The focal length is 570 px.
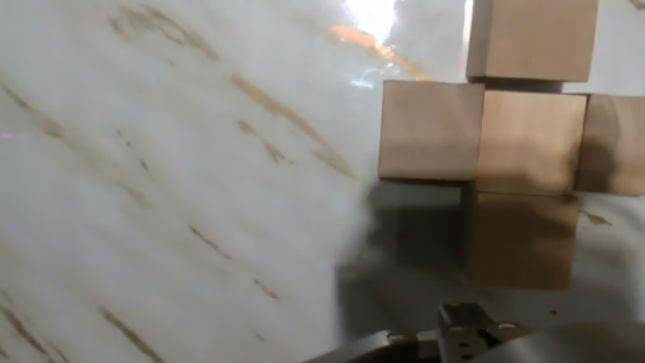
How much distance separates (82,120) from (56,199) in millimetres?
60

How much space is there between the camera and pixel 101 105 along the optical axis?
1.336 feet

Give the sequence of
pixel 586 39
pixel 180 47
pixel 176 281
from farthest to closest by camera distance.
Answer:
pixel 176 281 → pixel 180 47 → pixel 586 39

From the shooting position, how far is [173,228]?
0.418m

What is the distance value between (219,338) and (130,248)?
92 millimetres

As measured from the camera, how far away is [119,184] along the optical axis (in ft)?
1.364

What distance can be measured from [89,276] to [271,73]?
19.9cm

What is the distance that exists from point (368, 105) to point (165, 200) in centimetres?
15.9

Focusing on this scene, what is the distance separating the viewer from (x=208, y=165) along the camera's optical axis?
0.407 meters

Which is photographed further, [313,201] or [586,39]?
[313,201]

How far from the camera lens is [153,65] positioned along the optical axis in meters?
0.399

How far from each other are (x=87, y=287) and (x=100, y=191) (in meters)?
0.073

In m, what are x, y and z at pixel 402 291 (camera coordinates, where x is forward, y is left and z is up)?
(0.410, -0.058, -0.080)

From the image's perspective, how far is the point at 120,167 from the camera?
413 millimetres

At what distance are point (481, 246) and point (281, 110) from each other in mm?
162

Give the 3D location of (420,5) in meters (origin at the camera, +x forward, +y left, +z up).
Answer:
(0.376, -0.065, 0.116)

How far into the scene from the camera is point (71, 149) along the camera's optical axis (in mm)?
415

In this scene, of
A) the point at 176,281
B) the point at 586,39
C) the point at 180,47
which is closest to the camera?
the point at 586,39

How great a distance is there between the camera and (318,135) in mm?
396

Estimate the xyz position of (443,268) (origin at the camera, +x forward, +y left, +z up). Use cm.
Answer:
(40.5, -8.7, -6.3)

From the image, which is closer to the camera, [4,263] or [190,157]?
[190,157]

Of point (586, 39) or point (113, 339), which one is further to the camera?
point (113, 339)

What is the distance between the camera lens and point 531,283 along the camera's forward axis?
0.340 metres
